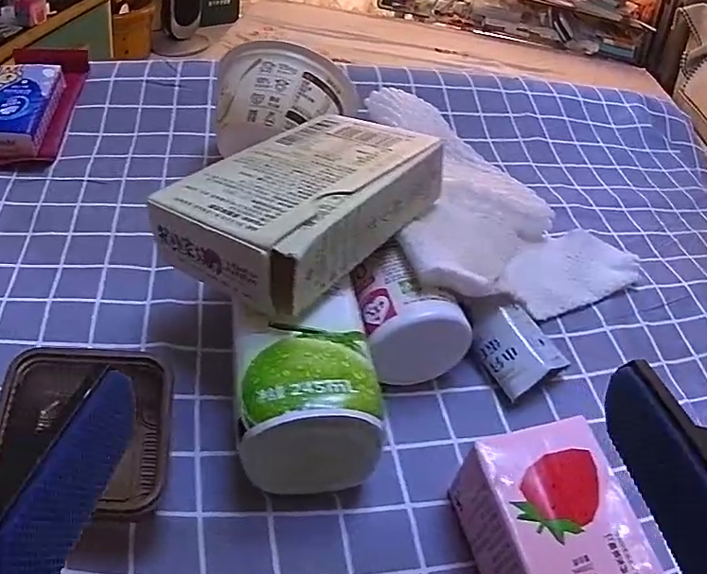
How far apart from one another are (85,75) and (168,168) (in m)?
0.131

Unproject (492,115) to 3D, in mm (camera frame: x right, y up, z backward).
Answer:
(113, 137, -447)

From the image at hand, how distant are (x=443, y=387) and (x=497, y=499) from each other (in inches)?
3.39

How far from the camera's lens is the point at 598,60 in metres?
2.256

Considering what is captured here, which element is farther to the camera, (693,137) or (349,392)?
(693,137)

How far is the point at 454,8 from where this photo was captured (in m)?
2.324

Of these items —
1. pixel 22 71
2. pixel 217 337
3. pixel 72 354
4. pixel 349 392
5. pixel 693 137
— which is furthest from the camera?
pixel 693 137

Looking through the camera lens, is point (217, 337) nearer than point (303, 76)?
Yes

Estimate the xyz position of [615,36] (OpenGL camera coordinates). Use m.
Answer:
(1.195, 1.105, -2.267)

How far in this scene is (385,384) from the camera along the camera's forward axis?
0.266 metres

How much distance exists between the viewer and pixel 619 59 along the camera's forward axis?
7.459 ft

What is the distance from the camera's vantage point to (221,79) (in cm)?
32.9

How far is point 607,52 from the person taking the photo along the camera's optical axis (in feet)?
7.421

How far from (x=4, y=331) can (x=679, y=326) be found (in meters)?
0.368

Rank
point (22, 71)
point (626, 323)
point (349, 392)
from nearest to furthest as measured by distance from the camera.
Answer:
point (349, 392) → point (626, 323) → point (22, 71)

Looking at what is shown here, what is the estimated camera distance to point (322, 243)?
0.202 meters

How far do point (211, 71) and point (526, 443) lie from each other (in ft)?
1.215

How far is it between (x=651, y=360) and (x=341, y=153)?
0.649 ft

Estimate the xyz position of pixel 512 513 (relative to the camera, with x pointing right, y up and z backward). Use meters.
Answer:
(0.052, -0.077, -0.180)

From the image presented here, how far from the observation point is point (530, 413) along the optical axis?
259 mm

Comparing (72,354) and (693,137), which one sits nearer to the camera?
(72,354)

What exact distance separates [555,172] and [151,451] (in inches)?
13.40

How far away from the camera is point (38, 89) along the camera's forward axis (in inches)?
13.99
